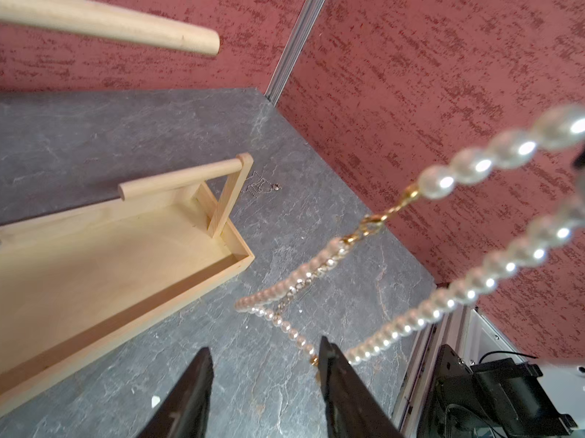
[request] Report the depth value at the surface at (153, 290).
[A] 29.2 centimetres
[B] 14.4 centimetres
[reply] A
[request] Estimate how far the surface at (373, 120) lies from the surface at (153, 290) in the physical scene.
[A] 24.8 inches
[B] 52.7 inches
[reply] A
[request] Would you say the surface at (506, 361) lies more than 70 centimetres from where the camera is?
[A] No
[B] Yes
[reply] A
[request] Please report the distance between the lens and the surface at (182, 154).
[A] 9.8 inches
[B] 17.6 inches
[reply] B
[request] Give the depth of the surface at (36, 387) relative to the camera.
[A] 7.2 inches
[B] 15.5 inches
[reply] A
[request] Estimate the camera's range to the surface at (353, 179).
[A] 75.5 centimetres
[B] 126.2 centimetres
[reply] A
